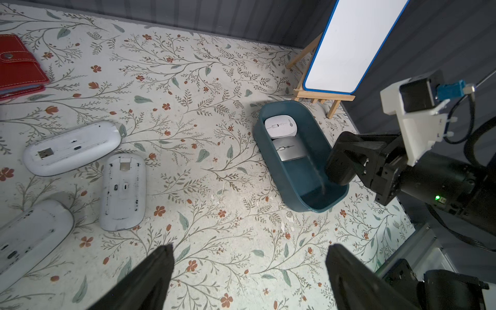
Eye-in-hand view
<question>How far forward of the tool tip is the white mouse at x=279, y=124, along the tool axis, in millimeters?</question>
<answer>Approx. 351mm</answer>
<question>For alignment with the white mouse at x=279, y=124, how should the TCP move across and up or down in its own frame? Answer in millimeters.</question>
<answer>Right: 79mm; down: 44mm</answer>
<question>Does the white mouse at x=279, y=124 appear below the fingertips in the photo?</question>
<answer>No</answer>
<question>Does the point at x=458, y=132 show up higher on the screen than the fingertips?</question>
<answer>Yes</answer>
